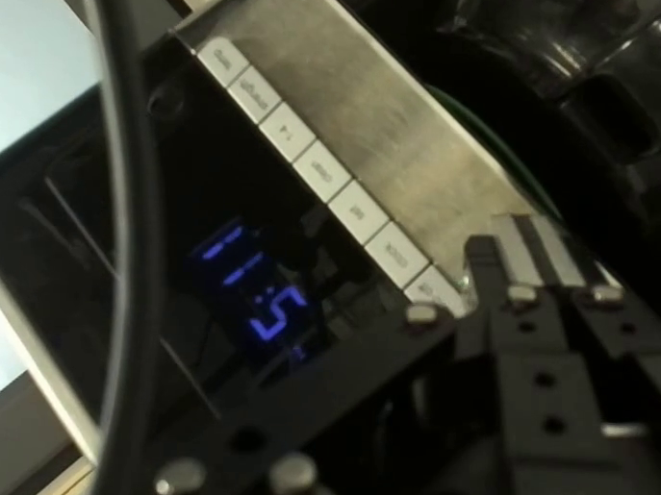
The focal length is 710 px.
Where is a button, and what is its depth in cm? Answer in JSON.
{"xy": [360, 214], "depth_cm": 19.3}
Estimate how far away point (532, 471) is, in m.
0.08
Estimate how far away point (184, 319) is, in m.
0.19
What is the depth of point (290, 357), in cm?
18.6
